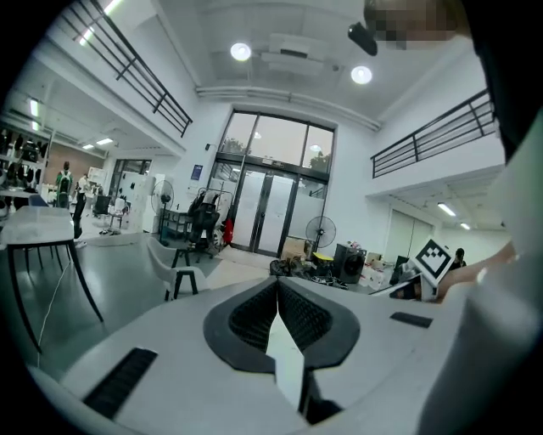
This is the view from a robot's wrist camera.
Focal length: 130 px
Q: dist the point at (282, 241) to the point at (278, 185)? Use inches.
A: 62.5 in.
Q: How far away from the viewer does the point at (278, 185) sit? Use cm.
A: 356.8 cm.
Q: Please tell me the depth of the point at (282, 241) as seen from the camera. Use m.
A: 3.542 m.
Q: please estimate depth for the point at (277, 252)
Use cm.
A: 352.9 cm.
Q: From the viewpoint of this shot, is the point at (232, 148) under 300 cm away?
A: No.
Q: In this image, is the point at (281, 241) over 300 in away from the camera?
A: No.
